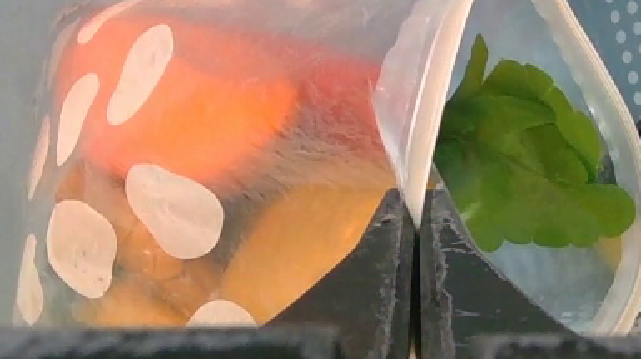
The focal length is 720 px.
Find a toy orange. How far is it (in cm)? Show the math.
Location: (175, 88)
Endpoints: (158, 163), (191, 24)
Apparent size = √((191 − 158)² + (163 − 24)²) = 143 px
Real size ≈ 4.0 cm
Distance = focal length × real size / apparent size = 720 × 4.0 / 143 = 20.1 cm
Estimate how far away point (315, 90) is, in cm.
16.3
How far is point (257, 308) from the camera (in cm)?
16.9
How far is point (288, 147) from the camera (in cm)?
16.7
